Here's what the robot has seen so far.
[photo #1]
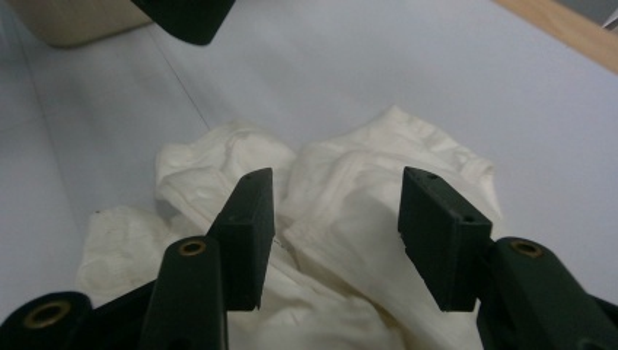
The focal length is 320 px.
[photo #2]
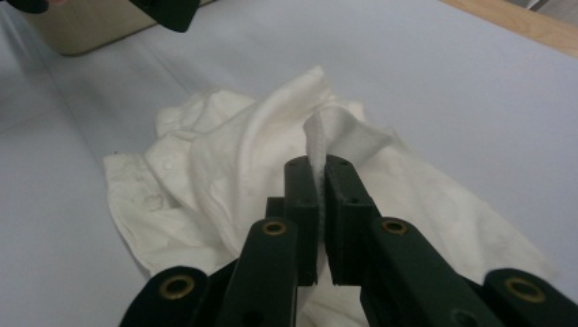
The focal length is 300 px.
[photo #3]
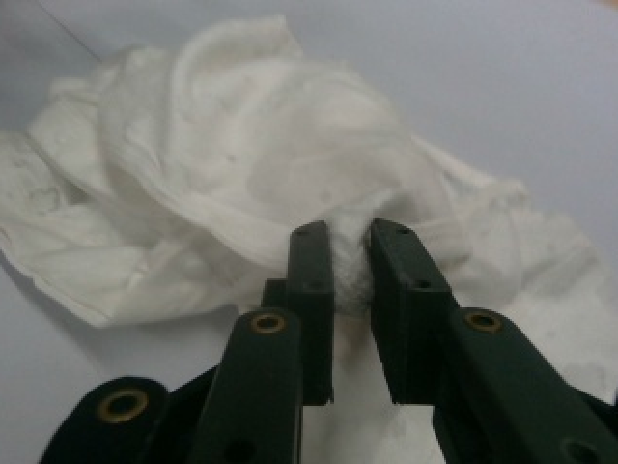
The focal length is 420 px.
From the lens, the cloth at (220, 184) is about 12.4 cm away.
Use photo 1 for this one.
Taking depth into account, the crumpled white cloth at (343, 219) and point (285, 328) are 5.1 cm apart.
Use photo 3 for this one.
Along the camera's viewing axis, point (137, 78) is 16.2 cm out.
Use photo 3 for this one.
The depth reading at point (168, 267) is 13.6 cm.
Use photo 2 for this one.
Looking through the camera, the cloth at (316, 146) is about 12.5 cm away.
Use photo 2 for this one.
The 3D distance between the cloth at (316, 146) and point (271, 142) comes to 4.8 cm.
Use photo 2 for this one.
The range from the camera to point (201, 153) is 17.7 cm.
